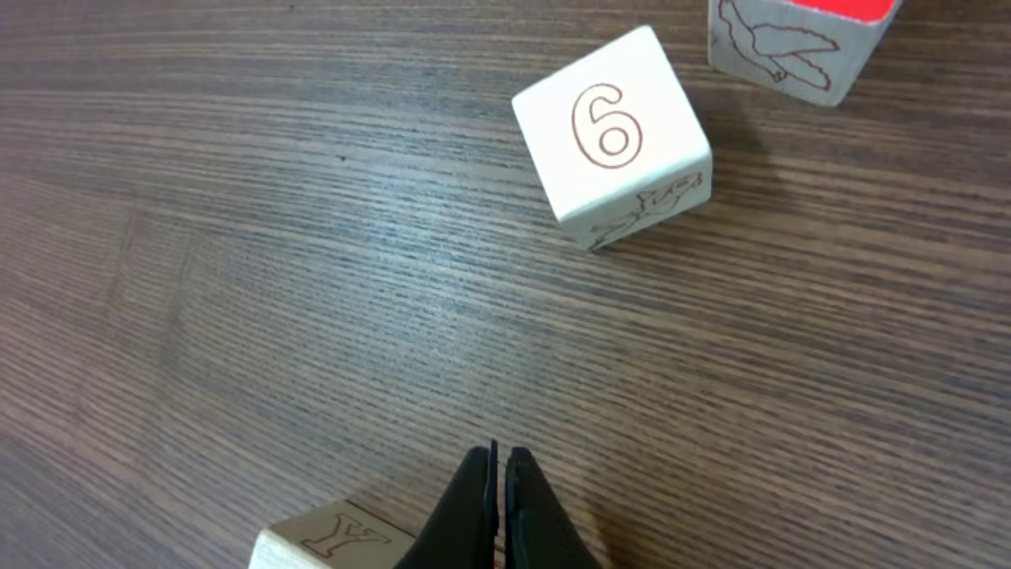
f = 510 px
> Guess how far the plain engraved cube located at (605,116) is from the lens. No need to be exact. Reply in plain English.
Somewhere near 98 mm.
> How wide must the gripper open to fit around the plain engraved cube located at (605,116)? No need to be exact. Reply in plain English.
I'd estimate 30 mm.
